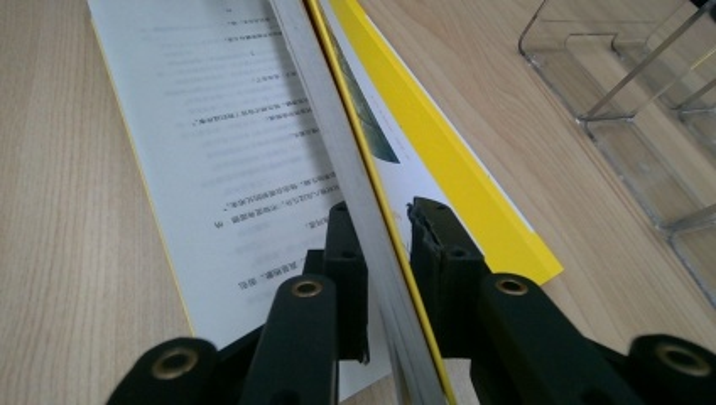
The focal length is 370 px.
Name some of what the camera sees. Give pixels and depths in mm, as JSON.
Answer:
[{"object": "booklet", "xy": [397, 108], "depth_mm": 207}]

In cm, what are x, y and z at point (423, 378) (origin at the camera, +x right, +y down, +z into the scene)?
(1.3, 3.3, 6.9)

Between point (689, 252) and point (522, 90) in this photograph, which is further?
point (522, 90)

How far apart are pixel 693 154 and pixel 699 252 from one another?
0.087 metres

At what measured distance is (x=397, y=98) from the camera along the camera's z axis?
211 millimetres

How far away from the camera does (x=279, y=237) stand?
14.8 cm

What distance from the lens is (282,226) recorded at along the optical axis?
0.497 feet

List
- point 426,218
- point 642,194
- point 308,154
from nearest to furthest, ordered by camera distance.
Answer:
point 426,218 → point 308,154 → point 642,194

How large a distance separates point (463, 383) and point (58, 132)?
0.627ft

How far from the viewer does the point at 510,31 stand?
281 millimetres

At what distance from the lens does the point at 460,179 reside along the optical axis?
190mm

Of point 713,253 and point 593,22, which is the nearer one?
point 713,253

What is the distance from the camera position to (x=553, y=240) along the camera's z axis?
0.185 meters

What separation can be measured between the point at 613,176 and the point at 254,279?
21.6 centimetres

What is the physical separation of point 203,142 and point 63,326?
0.088m

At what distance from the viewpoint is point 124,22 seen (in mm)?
195

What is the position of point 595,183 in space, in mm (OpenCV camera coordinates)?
(140, -12, 214)

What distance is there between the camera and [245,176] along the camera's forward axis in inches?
6.42
